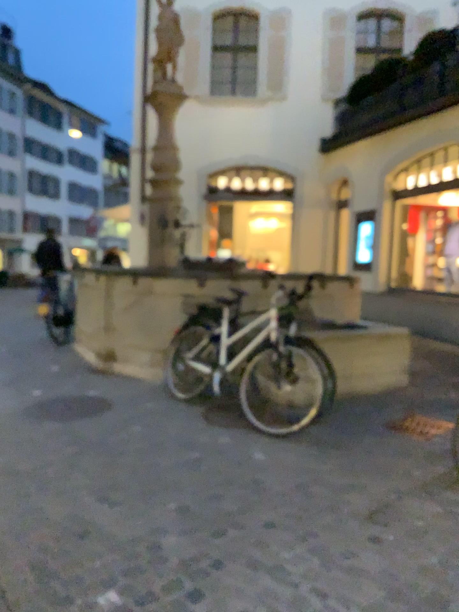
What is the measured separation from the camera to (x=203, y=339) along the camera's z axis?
15.1 feet

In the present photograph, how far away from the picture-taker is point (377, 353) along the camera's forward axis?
15.8ft

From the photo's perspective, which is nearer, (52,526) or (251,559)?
(251,559)

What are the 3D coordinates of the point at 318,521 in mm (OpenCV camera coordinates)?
(434, 1078, 2514)

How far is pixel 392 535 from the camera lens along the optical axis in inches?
94.3

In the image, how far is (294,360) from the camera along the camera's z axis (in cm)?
384

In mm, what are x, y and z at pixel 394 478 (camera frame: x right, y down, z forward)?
(960, 1035, 2994)

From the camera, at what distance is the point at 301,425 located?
3652mm

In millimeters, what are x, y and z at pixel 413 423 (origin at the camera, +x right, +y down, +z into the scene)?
(1380, 924, 3859)

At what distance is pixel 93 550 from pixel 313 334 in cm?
285

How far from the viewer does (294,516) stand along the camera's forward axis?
8.39 feet

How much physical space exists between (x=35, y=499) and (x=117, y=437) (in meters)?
0.89

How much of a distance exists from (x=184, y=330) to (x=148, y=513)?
246 cm

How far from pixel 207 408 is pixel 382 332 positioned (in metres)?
1.80

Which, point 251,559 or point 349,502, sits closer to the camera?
point 251,559

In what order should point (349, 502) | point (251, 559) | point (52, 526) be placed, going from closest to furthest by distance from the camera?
point (251, 559)
point (52, 526)
point (349, 502)

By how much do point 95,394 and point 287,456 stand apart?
2.11 meters

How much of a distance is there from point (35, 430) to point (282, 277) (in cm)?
221

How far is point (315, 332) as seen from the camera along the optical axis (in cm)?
472

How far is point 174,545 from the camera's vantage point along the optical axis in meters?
2.32

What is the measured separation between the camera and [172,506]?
2639 millimetres

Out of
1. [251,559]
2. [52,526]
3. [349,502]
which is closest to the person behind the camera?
[251,559]
